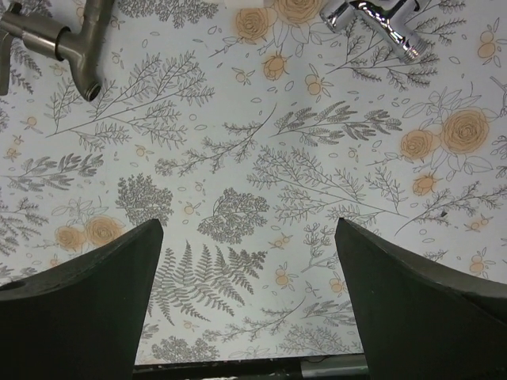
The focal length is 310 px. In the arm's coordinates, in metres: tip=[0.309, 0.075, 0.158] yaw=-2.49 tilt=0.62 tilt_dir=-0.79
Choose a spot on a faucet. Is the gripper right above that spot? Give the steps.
Faucet: pixel (44, 36)
Where the gripper would land: (262, 167)
Gap right in the image ~ -0.171 m
Gap up in the image ~ 0.110 m
Image right, in the arm's axes = (cos(yaw), sin(yaw)) = (cos(-2.49), sin(-2.49)) = (-0.795, -0.606)
Image up, in the arm's axes = (-sin(yaw), cos(yaw)) = (0.606, -0.795)
Move = gap right * image right + gap up * image up = -0.171 * (-0.795, -0.606) + 0.110 * (0.606, -0.795) = (0.203, 0.016) m
Goal = tip + move = (0.309, 0.075) + (0.203, 0.016) = (0.512, 0.091) m
Length of the move = sqrt(0.203**2 + 0.016**2) = 0.204 m
Lined up (within 0.02 m)? 0.204 >= 0.02, so no
